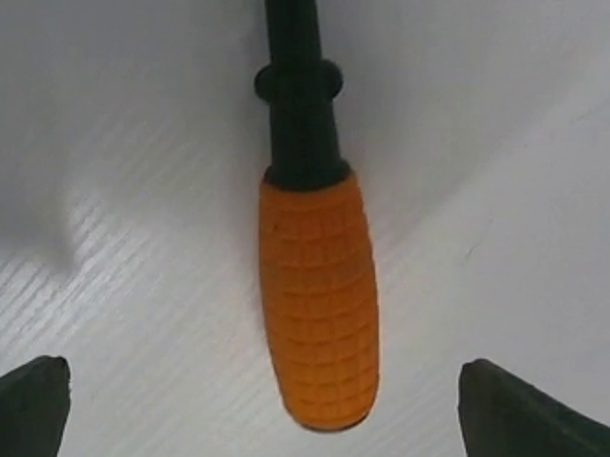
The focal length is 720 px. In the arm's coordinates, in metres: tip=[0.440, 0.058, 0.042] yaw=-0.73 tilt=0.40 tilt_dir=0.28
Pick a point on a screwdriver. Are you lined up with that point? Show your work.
Screwdriver: pixel (318, 293)
Going straight down, the gripper lands at: (234, 299)
Error right in the picture ~ 0.016 m
Error up in the picture ~ 0.013 m
Picture right, in the arm's axes = (cos(yaw), sin(yaw)) = (cos(-0.73), sin(-0.73)) = (0.745, -0.667)
Picture up, in the arm's axes = (-sin(yaw), cos(yaw)) = (0.667, 0.745)
Move = error right * picture right + error up * picture up = 0.016 * (0.745, -0.667) + 0.013 * (0.667, 0.745) = (0.021, -0.001) m
New position = tip + move = (0.440, 0.058) + (0.021, -0.001) = (0.461, 0.057) m
Distance to move = sqrt(0.021**2 + (-0.001)**2) = 0.021 m
Lined up (within 0.02 m)? 0.021 >= 0.02, so no
